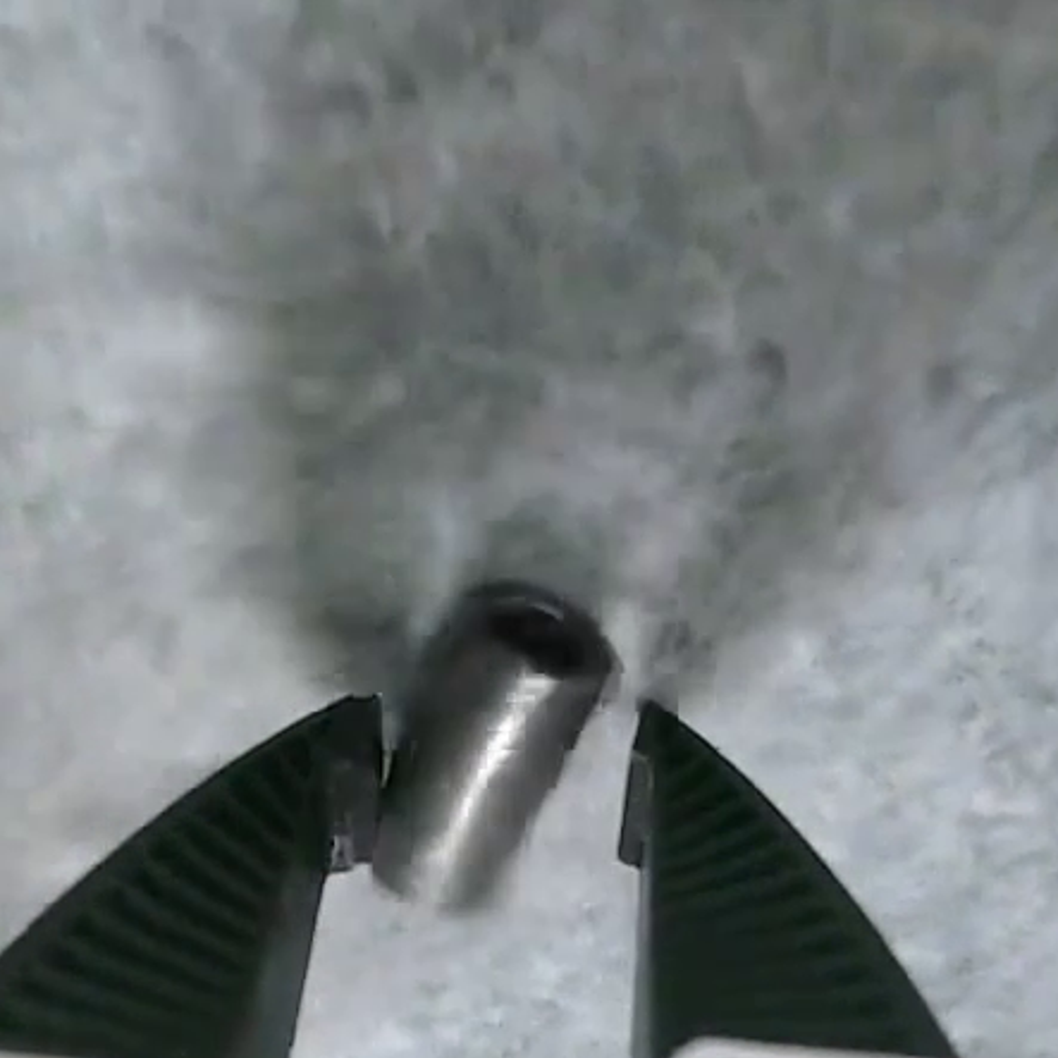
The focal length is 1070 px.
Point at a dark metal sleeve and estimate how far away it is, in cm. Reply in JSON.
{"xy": [483, 729], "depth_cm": 11.2}
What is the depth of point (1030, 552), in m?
0.122
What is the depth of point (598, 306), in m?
0.106
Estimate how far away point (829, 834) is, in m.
0.141
